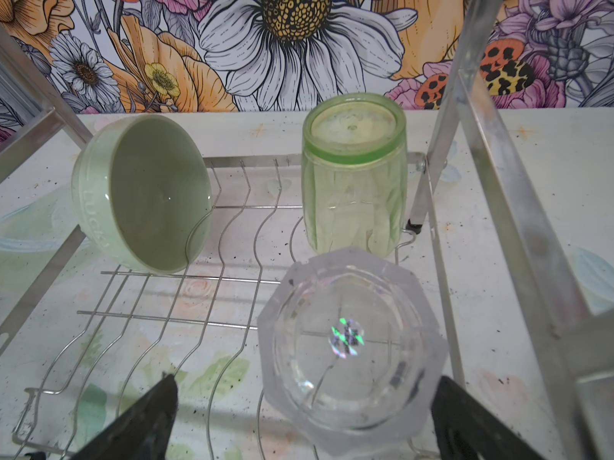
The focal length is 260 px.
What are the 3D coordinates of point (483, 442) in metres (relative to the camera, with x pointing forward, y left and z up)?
(0.066, -0.047, -0.052)

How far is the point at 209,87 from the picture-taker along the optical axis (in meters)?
0.488

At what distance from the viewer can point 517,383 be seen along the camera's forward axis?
0.191 meters

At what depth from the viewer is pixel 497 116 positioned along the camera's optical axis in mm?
132

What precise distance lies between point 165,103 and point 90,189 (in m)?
0.456

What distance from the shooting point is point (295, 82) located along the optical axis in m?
0.449

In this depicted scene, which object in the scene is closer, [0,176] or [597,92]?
[0,176]

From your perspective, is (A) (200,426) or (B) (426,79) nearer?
(A) (200,426)

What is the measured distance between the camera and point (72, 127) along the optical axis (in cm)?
22.9

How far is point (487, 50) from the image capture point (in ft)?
1.206

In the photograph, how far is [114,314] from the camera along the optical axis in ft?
0.873

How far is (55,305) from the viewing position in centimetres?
28.2

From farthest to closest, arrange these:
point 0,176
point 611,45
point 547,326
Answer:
point 611,45
point 0,176
point 547,326

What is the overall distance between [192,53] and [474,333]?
1.795 ft

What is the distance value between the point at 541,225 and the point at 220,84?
1.691 ft

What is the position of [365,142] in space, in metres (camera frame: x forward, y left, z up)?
(0.150, -0.033, 0.046)

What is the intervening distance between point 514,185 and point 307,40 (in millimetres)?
391

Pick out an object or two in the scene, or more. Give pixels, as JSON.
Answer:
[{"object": "steel wire dish rack", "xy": [517, 207]}, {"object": "inverted clear faceted glass", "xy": [345, 346]}]
